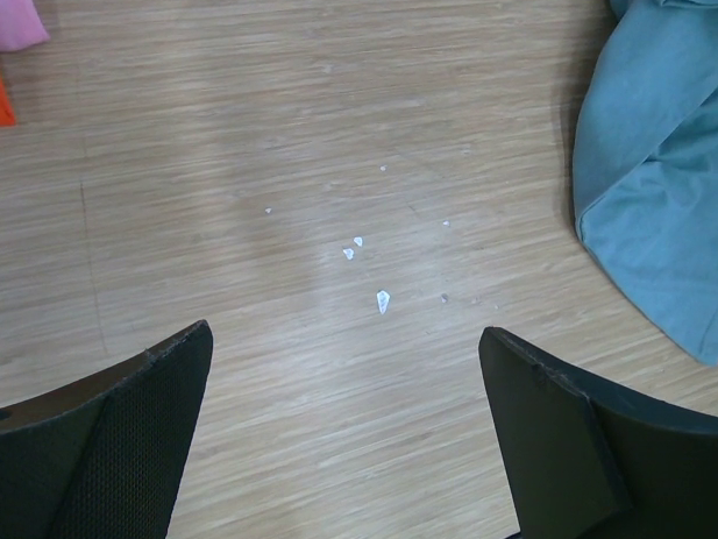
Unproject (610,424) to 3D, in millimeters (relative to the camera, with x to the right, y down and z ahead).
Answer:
(42, 26, 75)

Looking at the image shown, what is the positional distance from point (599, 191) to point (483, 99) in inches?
4.22

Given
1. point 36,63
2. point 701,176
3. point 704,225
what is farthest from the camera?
point 704,225

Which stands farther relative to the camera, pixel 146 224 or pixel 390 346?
pixel 390 346

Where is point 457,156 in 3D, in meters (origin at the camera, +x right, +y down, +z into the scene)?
(0.070, -0.079, 0.322)

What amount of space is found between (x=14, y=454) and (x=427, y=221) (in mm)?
283

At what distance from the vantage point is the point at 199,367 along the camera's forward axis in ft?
0.444

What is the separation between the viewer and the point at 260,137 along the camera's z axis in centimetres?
28.3

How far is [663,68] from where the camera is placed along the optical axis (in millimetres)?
312

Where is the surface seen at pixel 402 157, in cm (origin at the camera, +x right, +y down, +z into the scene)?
(2.9, -7.5, 31.0)

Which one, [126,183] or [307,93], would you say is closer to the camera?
[126,183]

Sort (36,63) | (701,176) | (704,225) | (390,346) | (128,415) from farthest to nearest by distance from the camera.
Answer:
(704,225) > (701,176) > (390,346) > (36,63) > (128,415)

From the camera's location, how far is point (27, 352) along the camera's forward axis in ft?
0.846

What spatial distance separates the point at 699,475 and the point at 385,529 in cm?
32.9

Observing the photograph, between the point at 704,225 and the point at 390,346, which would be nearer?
the point at 390,346

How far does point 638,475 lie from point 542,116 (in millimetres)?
320

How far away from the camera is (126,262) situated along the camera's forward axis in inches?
10.55

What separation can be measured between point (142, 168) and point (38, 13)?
9.2 centimetres

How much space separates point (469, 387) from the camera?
1.132 feet

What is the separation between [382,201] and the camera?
1.016ft

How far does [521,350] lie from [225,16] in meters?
0.258

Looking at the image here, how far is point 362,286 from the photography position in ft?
1.024

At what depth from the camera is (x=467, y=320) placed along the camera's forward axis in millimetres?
338
